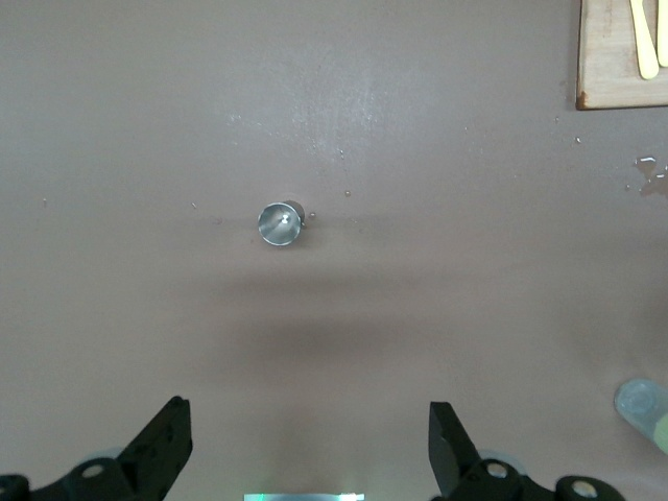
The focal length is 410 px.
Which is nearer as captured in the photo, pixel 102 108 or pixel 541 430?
pixel 102 108

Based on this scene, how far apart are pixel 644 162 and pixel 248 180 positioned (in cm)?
55.2

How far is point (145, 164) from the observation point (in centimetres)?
55.3

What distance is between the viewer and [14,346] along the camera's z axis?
598mm

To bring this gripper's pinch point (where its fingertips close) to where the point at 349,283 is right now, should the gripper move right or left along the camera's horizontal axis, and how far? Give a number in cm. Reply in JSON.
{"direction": "right", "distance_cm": 2.7}

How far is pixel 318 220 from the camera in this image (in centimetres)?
57.1

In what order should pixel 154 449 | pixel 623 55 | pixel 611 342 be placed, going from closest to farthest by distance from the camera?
pixel 154 449 < pixel 623 55 < pixel 611 342

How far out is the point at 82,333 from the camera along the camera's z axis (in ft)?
1.956

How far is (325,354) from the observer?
1.995ft

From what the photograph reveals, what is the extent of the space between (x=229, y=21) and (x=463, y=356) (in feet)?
1.879

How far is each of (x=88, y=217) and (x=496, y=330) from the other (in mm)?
614

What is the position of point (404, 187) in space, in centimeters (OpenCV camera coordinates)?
(9.3, -9.4, 56.4)

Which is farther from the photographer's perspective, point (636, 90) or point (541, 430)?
point (541, 430)

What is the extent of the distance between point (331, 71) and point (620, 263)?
0.497 m

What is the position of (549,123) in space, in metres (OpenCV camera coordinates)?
(0.290, -0.180, 0.549)

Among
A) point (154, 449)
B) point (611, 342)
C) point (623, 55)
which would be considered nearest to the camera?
point (154, 449)

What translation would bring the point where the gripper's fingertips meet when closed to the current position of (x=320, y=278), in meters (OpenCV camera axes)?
(-0.014, -0.028, 0.422)

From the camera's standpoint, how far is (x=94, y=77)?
532 mm

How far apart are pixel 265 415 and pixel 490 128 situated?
0.535 meters

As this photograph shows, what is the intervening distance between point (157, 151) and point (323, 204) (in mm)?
238

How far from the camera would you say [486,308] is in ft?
1.963

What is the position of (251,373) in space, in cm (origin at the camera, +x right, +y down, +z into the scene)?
(-13.1, 17.9, 61.2)

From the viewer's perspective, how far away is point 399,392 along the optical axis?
2.039ft

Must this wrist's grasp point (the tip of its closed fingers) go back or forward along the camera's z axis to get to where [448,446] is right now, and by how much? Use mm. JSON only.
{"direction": "back", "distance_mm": 42}

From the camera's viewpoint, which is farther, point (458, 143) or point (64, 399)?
point (64, 399)

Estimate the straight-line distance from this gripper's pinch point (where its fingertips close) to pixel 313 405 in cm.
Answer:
49.0

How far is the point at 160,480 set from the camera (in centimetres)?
12.7
